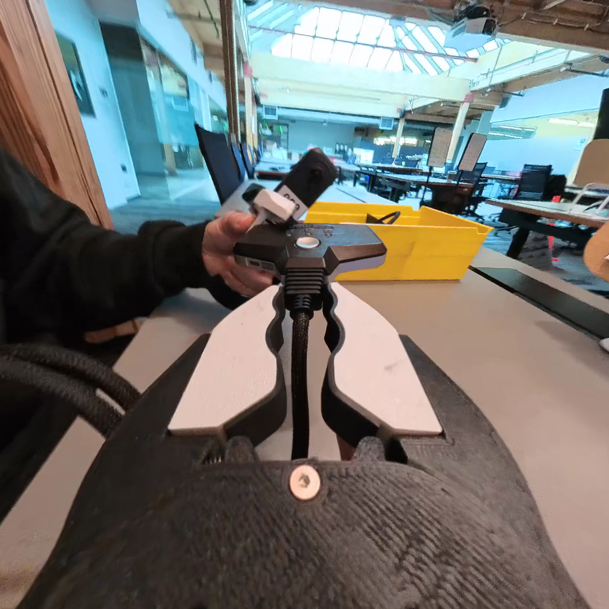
1. Estimate how far from the lens the yellow bin at (x=428, y=244) is. Tell me briefly.
Along the camera's viewing axis, the yellow bin at (x=428, y=244) is 431 mm out.
2. Estimate how far from the lens the table at (x=461, y=346) is. Tell me briefly.
Along the camera's viewing axis, the table at (x=461, y=346) is 311 mm out.
3. Estimate how far from the lens the switch at (x=346, y=240) is. Tell me briefly.
Along the camera's viewing axis, the switch at (x=346, y=240) is 165 mm out.
